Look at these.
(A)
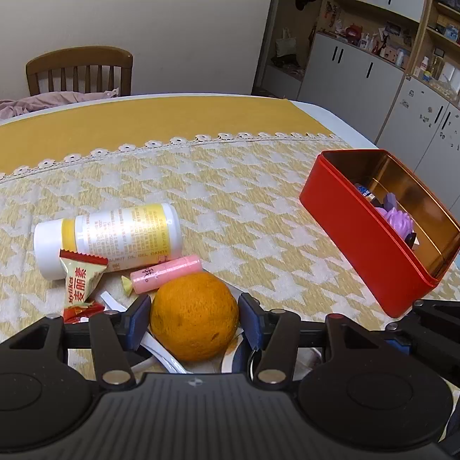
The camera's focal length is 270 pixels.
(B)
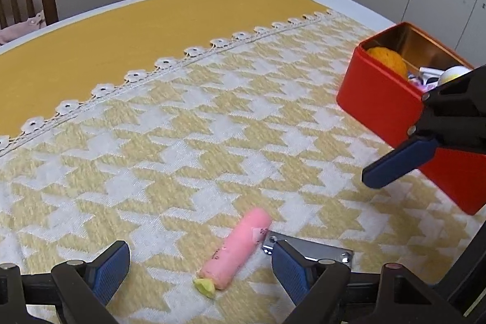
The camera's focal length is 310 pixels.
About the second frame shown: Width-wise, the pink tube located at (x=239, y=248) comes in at 0.7 in.
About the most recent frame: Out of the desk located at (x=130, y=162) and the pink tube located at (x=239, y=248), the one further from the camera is the desk.
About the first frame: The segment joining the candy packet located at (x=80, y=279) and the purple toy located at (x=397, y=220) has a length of 11.5 in.
